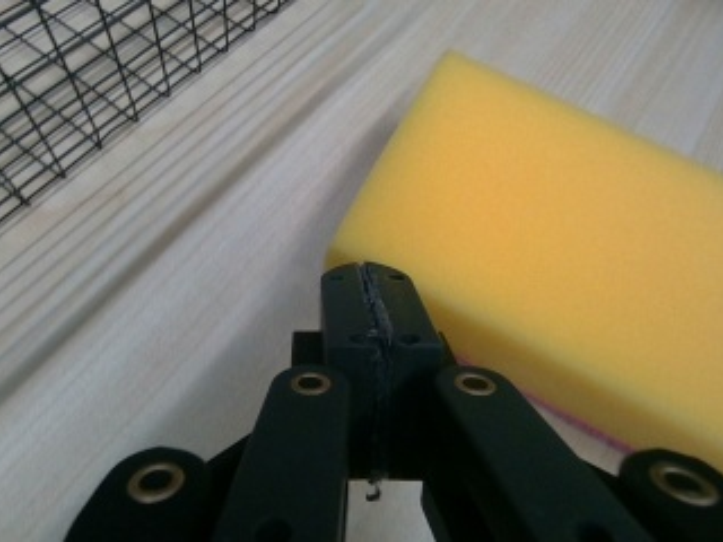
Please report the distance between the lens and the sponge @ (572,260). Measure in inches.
Roughly 4.6 inches

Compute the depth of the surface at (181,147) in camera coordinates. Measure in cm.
Roughly 14.5 centimeters

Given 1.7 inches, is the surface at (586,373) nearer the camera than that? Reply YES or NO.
NO

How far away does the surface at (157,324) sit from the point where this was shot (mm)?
Roughly 123 millimeters

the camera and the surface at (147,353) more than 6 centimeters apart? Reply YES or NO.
YES

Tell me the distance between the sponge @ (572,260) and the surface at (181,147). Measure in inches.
Roughly 4.4 inches

